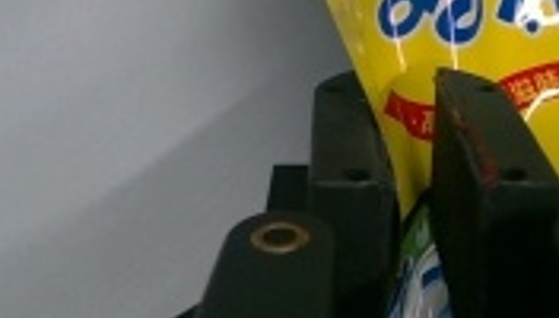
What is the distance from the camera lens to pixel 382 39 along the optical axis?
90 millimetres

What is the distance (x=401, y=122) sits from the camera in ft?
0.290

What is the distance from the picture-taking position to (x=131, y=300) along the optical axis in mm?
107

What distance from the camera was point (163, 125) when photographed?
0.110 meters

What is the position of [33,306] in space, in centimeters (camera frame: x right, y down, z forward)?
(-3.5, 2.1, 10.5)

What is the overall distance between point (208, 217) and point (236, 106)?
0.018 m

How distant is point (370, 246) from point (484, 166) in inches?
0.58

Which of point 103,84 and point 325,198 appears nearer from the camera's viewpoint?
point 325,198

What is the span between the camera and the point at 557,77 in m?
0.092

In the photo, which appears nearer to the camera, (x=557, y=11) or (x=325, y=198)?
(x=325, y=198)

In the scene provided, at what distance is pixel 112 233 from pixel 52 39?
0.104 feet

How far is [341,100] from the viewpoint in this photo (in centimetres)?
9.1

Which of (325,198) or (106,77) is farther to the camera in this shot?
(106,77)

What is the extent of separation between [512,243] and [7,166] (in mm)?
75

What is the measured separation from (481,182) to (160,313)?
0.187 feet

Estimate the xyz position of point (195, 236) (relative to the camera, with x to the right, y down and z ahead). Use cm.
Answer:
(-1.3, 1.2, 10.9)

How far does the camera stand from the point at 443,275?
0.269 ft

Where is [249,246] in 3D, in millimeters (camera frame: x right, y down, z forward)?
(-3, 8, 67)

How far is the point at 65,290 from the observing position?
0.348ft

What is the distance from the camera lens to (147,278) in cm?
10.7
